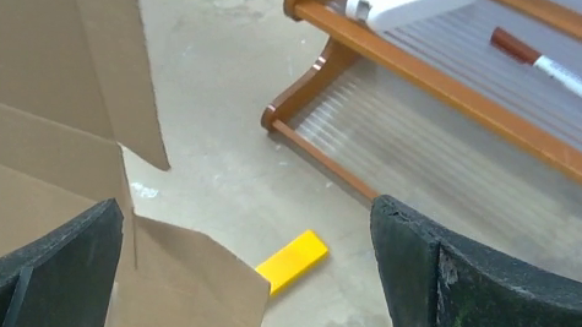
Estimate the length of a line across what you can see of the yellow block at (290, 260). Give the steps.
Actual span ~ 3.1 cm
Endpoints: (282, 249), (302, 276)
Span in the image = sqrt((302 - 282)**2 + (276 - 249)**2) = 34 px
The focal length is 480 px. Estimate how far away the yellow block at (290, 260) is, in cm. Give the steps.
Distance = focal length * actual span / span in the image = 480 * 3.1 / 34 = 43.8 cm
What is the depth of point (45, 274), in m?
0.096
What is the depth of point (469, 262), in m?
0.089
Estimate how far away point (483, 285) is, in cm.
7.9
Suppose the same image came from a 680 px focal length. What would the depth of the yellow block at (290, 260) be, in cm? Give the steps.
Distance = focal length * actual span / span in the image = 680 * 3.1 / 34 = 62.0 cm
